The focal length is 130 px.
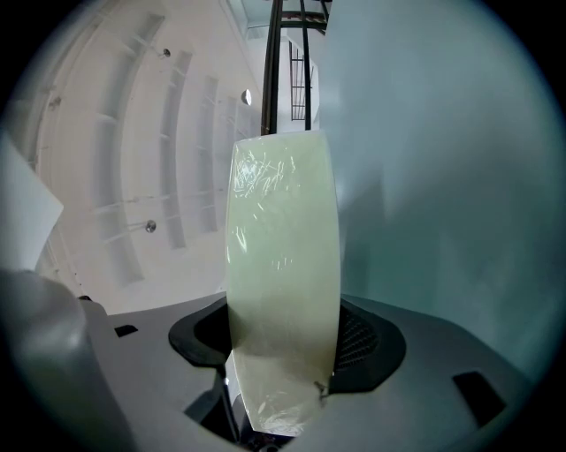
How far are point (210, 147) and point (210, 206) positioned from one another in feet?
6.30

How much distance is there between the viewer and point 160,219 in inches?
91.86

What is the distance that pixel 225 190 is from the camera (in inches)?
183.07

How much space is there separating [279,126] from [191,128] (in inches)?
207.09

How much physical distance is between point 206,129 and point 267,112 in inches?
172.78

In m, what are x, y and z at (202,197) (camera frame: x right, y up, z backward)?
(-2.490, 0.909, -3.639)

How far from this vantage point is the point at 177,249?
287.1cm

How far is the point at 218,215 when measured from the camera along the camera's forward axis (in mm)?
4459

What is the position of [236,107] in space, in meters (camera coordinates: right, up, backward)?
(-1.980, 5.022, -4.285)

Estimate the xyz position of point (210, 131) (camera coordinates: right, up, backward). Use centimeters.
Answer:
(-238.7, 314.8, -348.5)

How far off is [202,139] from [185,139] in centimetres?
65.5

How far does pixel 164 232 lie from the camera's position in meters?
2.47

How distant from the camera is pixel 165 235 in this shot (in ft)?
8.20

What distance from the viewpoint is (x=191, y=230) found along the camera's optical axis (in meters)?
3.33

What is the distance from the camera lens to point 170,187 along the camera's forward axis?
99.92 inches

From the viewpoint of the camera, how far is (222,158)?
4.26 meters
